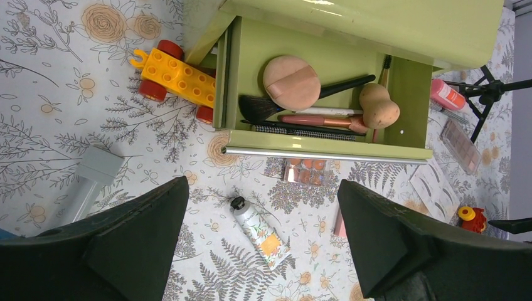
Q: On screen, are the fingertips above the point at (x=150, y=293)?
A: yes
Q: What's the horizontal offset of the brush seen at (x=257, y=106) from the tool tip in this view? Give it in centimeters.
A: 0.7 left
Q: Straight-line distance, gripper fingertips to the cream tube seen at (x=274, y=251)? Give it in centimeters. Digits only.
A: 23.5
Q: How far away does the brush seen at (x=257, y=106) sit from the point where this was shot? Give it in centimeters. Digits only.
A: 25.2
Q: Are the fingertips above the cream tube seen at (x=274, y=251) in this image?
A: yes
